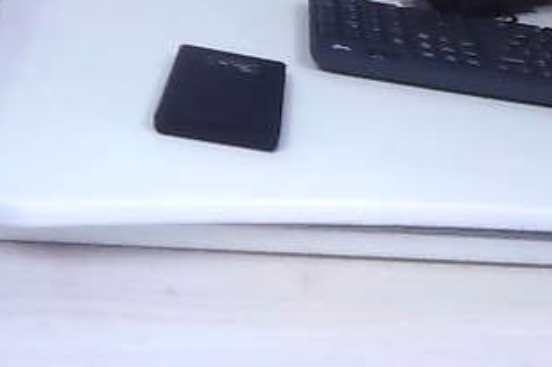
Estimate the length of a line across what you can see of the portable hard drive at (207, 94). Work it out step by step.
Real size: about 7.9 cm
Endpoints: (165, 87), (281, 108)
Apparent size = sqrt((281 - 165)^2 + (108 - 87)^2) = 118 px
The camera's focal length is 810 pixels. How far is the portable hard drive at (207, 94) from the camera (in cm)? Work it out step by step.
Depth = focal length * real size / apparent size = 810 * 7.9 / 118 = 54.2 cm
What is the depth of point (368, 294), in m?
0.52
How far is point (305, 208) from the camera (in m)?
0.49
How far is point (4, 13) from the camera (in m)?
0.61
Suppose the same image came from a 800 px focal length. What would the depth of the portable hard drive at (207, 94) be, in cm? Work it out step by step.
Depth = focal length * real size / apparent size = 800 * 7.9 / 118 = 53.6 cm
